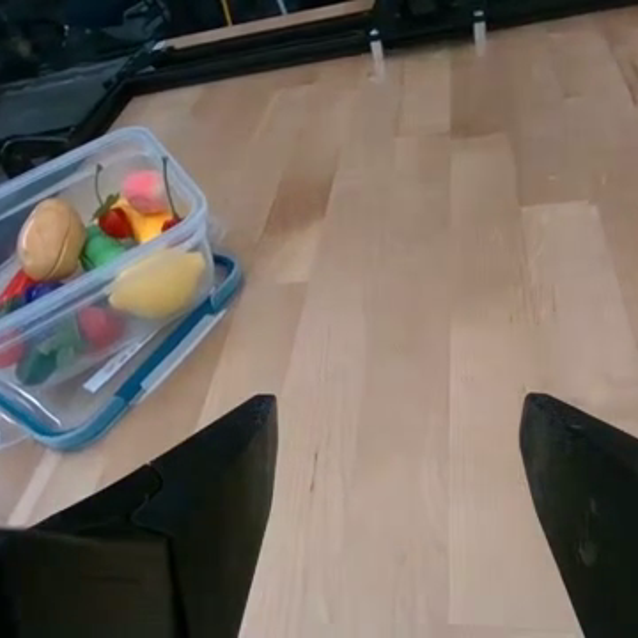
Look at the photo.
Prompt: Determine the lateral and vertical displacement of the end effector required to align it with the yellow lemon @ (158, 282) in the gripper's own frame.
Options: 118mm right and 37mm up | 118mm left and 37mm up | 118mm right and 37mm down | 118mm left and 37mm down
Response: 118mm left and 37mm down

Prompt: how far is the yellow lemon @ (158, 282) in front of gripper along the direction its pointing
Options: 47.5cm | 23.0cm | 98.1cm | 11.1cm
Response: 23.0cm

